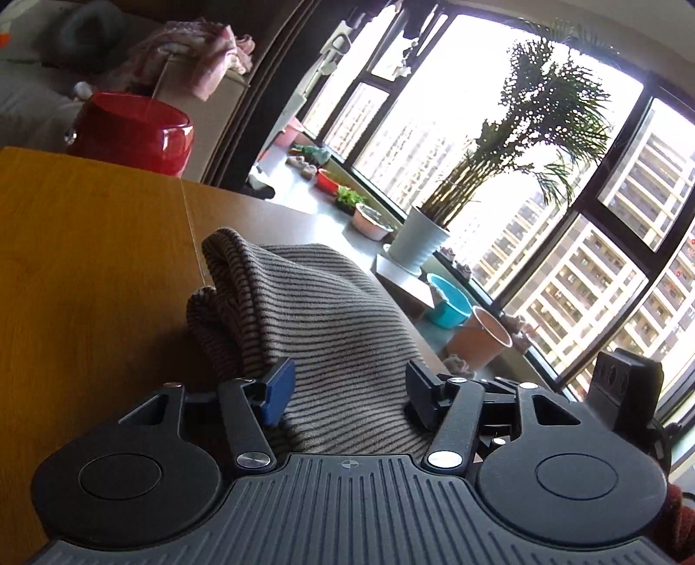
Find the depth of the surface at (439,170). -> It's 2.49m away.
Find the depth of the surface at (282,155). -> It's 3.10m away.
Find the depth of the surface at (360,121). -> It's 3.14m away.
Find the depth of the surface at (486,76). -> It's 2.12m away.
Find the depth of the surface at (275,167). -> It's 2.60m away.
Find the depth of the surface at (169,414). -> It's 0.07m away.
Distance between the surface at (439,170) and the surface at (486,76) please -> Just about 0.97m.
